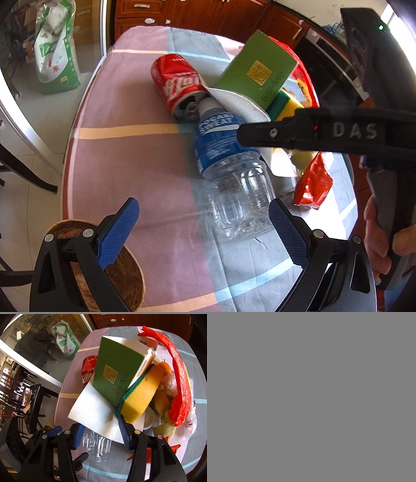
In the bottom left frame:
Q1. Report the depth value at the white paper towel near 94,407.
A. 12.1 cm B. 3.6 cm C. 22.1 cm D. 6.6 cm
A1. A. 12.1 cm

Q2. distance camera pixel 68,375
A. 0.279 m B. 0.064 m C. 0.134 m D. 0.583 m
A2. A. 0.279 m

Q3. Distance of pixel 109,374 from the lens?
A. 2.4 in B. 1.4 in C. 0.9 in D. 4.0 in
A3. D. 4.0 in

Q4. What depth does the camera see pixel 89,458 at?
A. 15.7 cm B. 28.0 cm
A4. A. 15.7 cm

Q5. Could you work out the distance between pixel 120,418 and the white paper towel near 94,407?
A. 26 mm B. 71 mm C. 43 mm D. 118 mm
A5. C. 43 mm

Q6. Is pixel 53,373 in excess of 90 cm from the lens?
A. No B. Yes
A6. B. Yes

